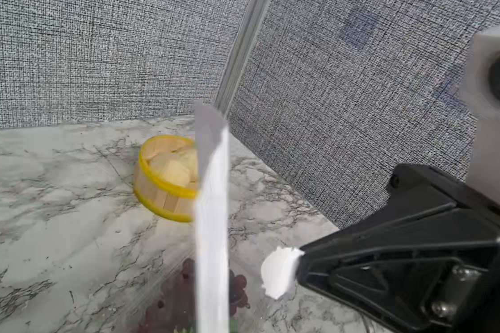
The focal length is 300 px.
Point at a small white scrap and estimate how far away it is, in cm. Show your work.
Location: (277, 272)
Endpoints: (269, 296), (287, 247)
Apparent span = √((287 − 269)² + (296 − 247)²) = 52 px
True span ≈ 2.1 cm
Depth = focal length × true span / apparent span = 300 × 2.1 / 52 = 12.1 cm
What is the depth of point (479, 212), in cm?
12.2
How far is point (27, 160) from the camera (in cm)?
48.0
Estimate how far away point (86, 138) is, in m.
0.577
